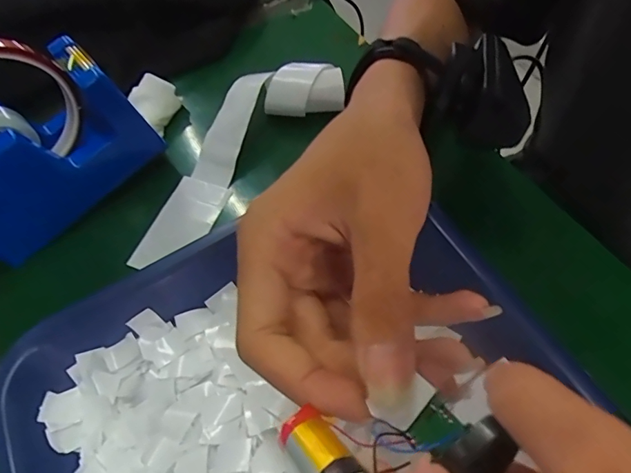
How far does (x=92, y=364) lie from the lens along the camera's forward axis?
0.801 ft

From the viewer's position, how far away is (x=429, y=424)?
12.9 cm

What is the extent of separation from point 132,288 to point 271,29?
11.50 inches

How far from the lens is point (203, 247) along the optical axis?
0.830ft

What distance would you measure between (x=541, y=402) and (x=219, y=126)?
282mm

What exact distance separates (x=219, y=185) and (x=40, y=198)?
11.1 centimetres

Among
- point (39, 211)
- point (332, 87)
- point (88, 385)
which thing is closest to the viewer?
point (88, 385)

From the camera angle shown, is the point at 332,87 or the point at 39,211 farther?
the point at 332,87

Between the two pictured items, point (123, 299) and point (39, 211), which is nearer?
point (123, 299)

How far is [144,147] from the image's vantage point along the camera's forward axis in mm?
304

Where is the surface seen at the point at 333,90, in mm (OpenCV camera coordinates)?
(13, -105, 320)

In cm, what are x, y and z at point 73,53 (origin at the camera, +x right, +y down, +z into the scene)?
(-14.1, -10.6, 25.8)

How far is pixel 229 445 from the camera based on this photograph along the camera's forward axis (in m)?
0.213

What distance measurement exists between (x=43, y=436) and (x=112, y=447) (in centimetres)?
3.4

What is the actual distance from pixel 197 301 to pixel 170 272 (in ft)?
0.078

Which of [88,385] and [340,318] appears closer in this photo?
[340,318]

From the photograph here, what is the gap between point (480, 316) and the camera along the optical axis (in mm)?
170

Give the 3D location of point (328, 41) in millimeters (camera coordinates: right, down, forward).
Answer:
(14, -209, 475)

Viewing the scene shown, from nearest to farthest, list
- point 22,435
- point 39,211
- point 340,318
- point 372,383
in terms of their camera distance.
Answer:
point 372,383
point 340,318
point 22,435
point 39,211

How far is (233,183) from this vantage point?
0.317m

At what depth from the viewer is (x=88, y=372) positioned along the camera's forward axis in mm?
244

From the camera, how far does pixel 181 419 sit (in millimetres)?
225

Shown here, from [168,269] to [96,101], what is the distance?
111mm
